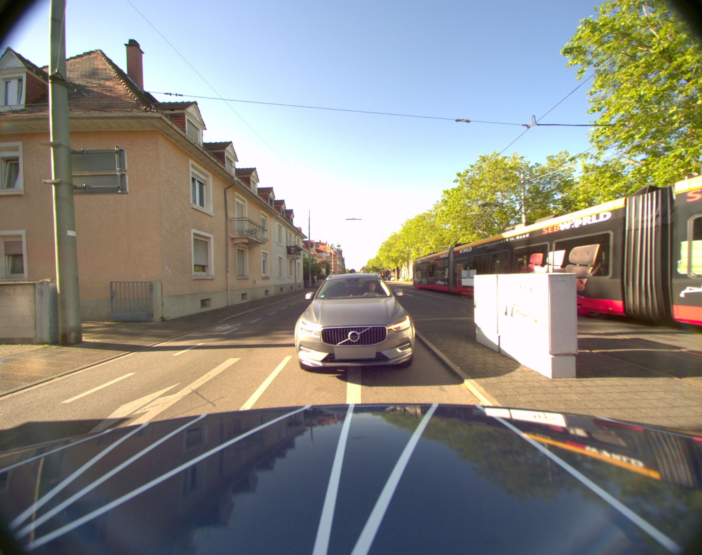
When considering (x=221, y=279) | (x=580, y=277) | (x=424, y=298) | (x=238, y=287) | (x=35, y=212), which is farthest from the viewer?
(x=424, y=298)

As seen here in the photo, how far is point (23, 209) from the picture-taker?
9.18 meters

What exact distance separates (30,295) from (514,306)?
403 inches

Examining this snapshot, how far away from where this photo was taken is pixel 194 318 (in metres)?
10.7

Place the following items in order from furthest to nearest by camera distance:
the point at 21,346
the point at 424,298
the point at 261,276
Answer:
the point at 261,276 → the point at 424,298 → the point at 21,346

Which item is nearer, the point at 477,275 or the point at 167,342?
the point at 167,342

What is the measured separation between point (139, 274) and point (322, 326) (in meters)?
9.44

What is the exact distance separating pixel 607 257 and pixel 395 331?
22.8 feet

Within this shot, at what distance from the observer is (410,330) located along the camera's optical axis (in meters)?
3.92

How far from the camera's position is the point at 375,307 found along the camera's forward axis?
15.1 feet

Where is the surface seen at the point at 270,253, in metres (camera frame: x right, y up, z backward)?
(-7.09, 2.30, -21.26)

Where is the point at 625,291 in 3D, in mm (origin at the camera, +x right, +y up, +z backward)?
(6735, -284, -6072)

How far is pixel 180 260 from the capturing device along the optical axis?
10357 millimetres

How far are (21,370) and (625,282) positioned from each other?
1333cm

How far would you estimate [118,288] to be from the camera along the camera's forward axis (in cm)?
919

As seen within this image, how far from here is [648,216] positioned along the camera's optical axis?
18.8 feet

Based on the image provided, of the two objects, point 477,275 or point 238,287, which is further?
point 238,287

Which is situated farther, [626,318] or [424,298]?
[424,298]

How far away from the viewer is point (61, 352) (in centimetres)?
575

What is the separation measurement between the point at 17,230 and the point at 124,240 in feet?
13.3

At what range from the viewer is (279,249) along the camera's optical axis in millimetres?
23937

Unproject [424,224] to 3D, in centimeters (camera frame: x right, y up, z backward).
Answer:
(1219, 945, -4167)

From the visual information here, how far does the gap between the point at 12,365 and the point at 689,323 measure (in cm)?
1383
